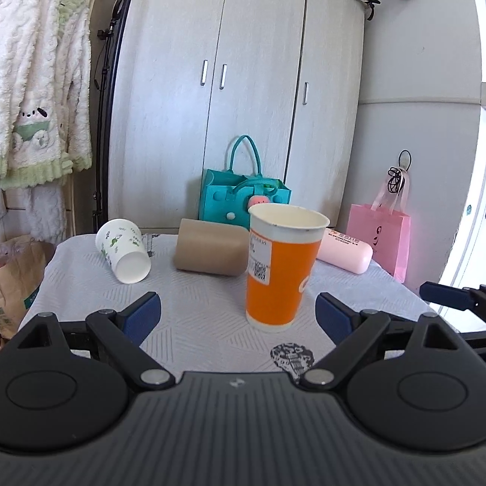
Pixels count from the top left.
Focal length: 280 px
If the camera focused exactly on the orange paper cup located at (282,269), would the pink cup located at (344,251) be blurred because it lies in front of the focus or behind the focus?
behind the focus

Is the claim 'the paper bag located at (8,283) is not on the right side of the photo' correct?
yes

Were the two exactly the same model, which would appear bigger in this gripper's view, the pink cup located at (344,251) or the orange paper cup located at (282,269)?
the orange paper cup

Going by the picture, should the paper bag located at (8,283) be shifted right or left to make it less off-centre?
right

